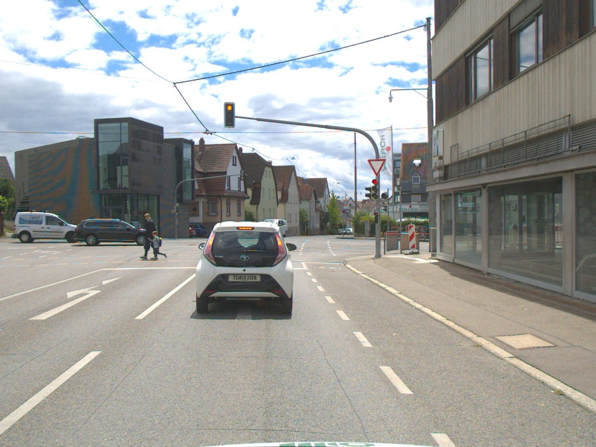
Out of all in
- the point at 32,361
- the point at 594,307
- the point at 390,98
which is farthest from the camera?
the point at 390,98

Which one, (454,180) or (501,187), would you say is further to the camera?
(454,180)

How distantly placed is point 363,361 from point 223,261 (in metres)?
3.52

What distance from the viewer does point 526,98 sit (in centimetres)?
1317

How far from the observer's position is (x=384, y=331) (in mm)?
8574

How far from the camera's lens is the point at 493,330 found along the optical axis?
8588mm

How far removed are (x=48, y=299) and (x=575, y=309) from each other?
31.6ft

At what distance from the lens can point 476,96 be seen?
17229mm

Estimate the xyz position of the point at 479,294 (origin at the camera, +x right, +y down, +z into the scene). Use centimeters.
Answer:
(371, 139, 1236)

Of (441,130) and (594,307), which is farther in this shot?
(441,130)

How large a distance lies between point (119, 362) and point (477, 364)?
12.9ft

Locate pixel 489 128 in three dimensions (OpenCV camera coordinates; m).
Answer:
(4.97, -2.34, 15.61)

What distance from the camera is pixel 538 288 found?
12.7 meters

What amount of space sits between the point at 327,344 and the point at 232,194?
66.8m

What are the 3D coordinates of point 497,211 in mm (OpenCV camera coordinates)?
(5365, -317, 16161)

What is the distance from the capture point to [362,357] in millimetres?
6892

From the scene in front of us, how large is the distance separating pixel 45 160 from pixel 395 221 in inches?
1326

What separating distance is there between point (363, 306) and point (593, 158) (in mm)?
4593

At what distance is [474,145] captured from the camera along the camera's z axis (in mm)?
16875

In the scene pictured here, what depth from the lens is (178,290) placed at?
43.1 ft

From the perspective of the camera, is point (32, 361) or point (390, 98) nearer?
point (32, 361)

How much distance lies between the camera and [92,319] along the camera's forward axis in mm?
9441

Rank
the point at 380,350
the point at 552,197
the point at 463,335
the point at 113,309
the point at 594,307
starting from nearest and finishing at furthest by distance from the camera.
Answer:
the point at 380,350
the point at 463,335
the point at 594,307
the point at 113,309
the point at 552,197
